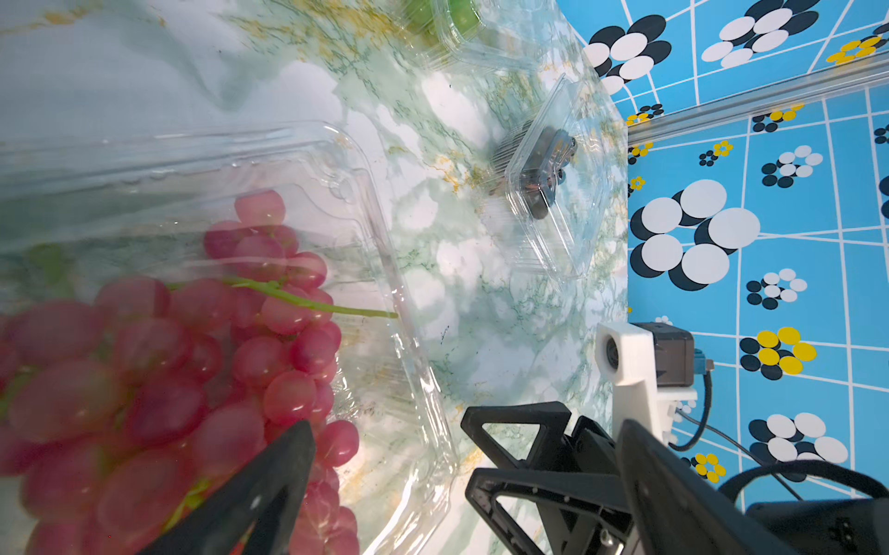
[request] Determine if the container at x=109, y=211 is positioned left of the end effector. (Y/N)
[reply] Y.
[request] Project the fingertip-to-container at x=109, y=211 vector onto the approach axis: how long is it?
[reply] Still 0.052 metres.
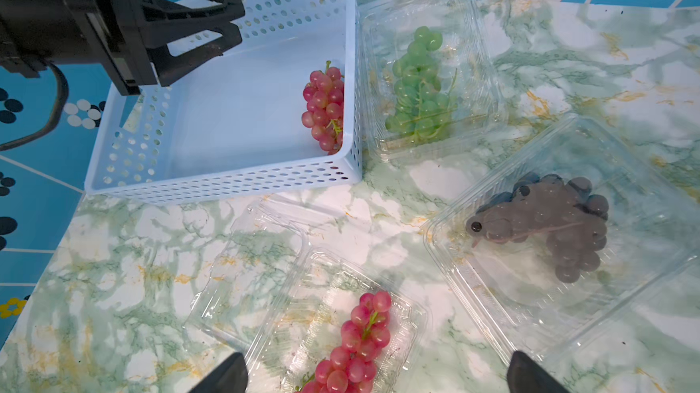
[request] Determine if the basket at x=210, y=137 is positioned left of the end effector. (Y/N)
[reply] Y.
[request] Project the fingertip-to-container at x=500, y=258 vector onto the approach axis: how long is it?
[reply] Still 0.161 metres.
